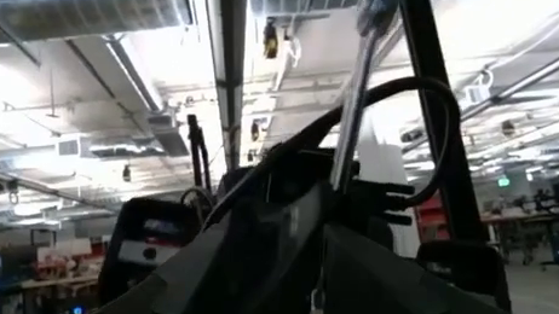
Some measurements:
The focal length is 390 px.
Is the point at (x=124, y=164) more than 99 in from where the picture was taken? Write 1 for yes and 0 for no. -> 1
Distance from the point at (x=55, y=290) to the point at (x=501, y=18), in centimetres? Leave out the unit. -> 500.0
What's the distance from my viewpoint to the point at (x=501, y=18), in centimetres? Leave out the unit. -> 359.0
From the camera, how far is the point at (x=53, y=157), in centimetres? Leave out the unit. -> 468.2
